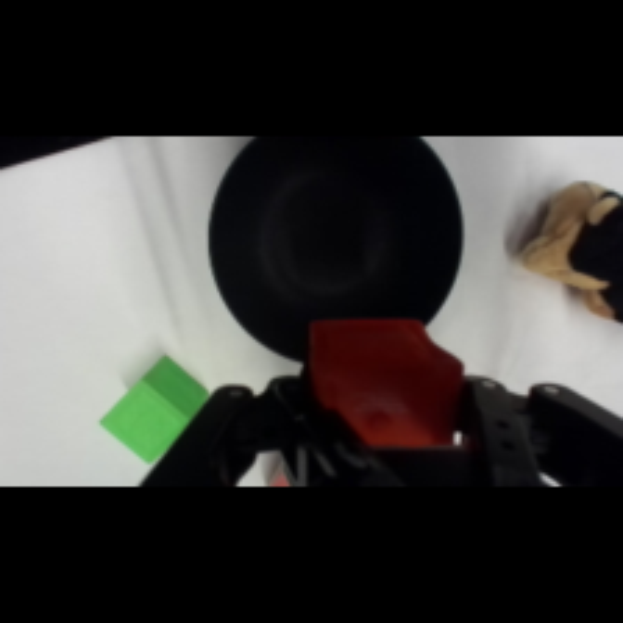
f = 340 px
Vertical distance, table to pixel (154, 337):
0.0cm
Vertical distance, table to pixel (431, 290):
5.1cm
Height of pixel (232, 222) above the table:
3.8cm
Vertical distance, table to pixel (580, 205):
6.0cm
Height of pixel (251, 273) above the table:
2.3cm
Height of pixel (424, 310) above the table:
5.5cm
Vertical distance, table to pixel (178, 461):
22.5cm
